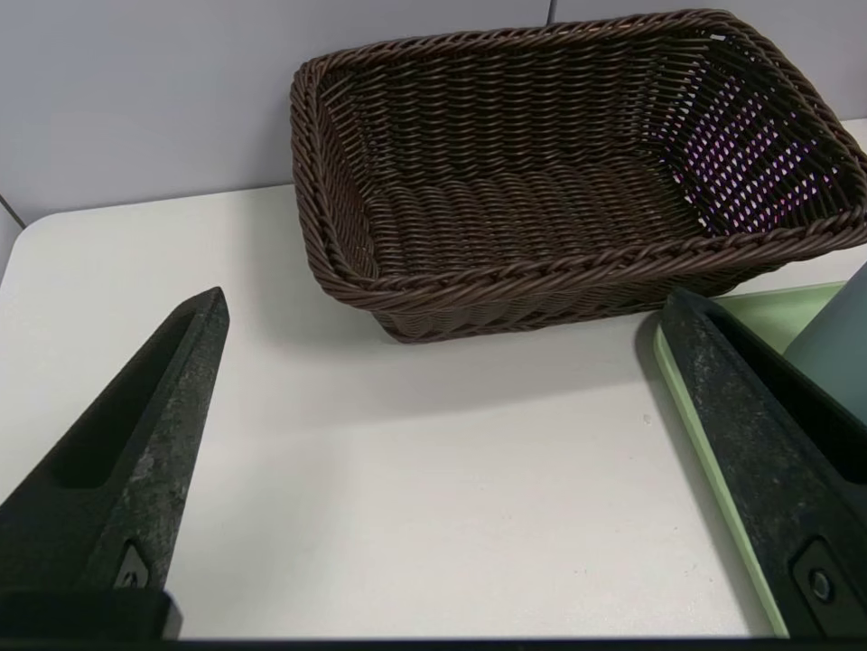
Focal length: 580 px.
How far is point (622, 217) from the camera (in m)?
0.405
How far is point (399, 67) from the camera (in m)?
0.370
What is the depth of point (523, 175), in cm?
43.4
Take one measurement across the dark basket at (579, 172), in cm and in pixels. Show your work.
Real size ≈ 29.8 cm
Edge pixels: (297, 204), (854, 138)
Size in the image = √((854 - 297)² + (204 - 138)²) = 561 px
